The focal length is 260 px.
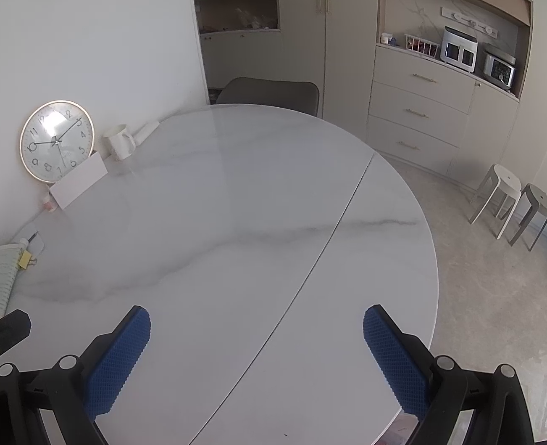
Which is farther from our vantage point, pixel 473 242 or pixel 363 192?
pixel 473 242

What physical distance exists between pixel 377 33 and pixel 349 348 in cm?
202.0

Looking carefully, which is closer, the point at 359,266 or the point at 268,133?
the point at 359,266

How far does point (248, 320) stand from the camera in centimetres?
37.6

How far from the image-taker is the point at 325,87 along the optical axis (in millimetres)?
1930

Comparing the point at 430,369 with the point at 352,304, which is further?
the point at 352,304

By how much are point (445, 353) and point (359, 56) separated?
2.00 metres

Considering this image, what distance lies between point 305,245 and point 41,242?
68.3 cm

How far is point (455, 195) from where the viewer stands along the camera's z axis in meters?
1.72

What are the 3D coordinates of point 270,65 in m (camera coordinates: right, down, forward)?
(-0.002, -1.399, 2.013)

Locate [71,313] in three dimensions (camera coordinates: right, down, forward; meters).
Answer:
(-0.386, 0.172, 0.362)

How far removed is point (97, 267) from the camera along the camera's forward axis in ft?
1.45

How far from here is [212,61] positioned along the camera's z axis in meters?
2.22

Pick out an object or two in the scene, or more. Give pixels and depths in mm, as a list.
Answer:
- table [257, 232]: 501 mm

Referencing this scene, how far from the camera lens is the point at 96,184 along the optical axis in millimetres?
645

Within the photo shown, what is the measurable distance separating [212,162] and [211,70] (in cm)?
222.6

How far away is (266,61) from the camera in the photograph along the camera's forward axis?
78.70 inches

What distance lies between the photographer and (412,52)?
4.512 ft
